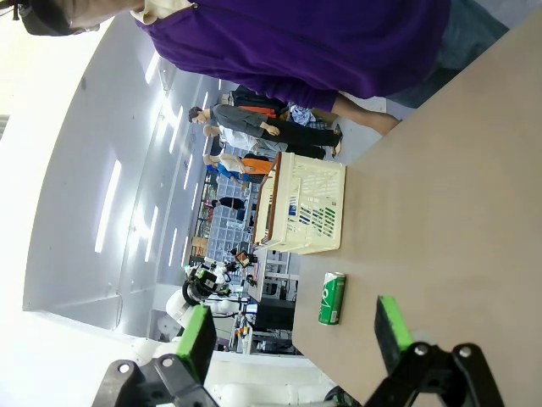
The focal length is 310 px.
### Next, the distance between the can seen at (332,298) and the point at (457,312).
About 40.4 centimeters.

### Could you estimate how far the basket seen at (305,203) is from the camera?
About 83.0 centimeters.

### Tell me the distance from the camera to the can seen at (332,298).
About 73.5 centimeters.

